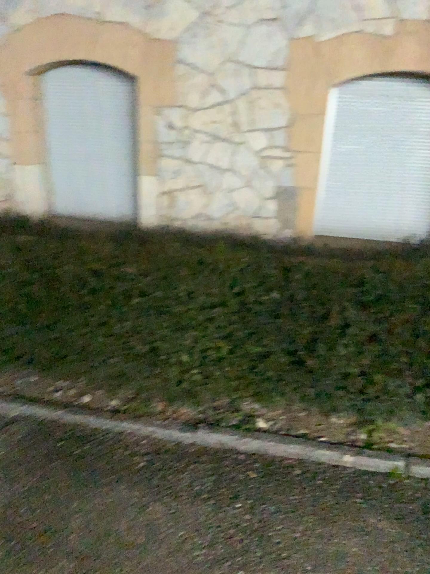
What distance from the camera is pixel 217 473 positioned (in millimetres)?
1963

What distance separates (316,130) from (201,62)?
4.22 ft

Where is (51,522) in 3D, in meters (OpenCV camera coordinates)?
(-0.59, 0.88, 1.73)

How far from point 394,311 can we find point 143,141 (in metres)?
3.70

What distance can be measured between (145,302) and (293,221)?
3119mm

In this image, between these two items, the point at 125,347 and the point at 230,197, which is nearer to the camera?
the point at 125,347

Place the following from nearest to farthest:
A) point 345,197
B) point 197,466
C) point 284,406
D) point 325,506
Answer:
point 325,506 < point 197,466 < point 284,406 < point 345,197

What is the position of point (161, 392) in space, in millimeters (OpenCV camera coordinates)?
(-250, 528, 2242)

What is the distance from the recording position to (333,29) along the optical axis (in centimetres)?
430

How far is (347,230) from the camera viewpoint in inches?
184

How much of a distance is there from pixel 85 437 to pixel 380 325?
1.39 m

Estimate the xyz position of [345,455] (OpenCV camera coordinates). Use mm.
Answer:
(555, 740, 2010)

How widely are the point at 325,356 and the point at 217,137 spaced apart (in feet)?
11.1

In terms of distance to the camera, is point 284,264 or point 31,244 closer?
point 284,264

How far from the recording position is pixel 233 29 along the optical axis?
4.44m

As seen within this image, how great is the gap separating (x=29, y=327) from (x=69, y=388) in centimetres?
40

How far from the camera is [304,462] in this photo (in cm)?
201

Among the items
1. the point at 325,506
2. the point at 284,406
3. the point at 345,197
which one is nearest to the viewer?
the point at 325,506

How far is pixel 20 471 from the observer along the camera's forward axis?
6.42ft

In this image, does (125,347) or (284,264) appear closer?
(284,264)

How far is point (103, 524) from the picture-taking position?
1714 mm

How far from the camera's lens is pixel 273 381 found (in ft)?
6.75

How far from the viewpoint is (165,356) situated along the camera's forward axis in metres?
2.15
